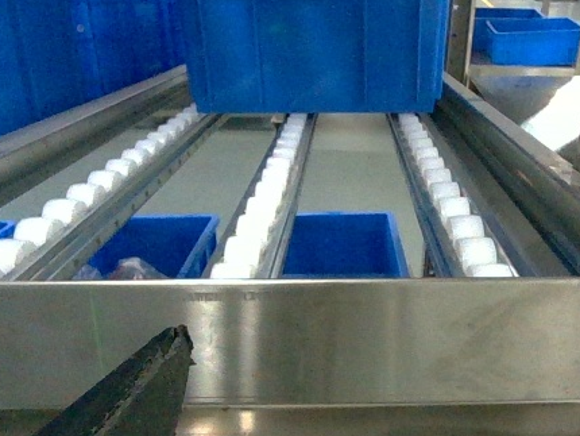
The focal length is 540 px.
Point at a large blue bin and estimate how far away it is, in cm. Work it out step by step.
Pixel: (333, 42)
Opposite edges: (185, 43), (444, 41)
Apparent size = √((444 − 185)² + (43 − 41)²) = 259 px
Real size ≈ 31.7 cm
Distance from the camera = focal length × real size ÷ apparent size = 540 × 31.7 ÷ 259 = 66.1 cm
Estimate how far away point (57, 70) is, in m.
0.622
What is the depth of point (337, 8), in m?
0.638
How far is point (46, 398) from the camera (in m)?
0.253
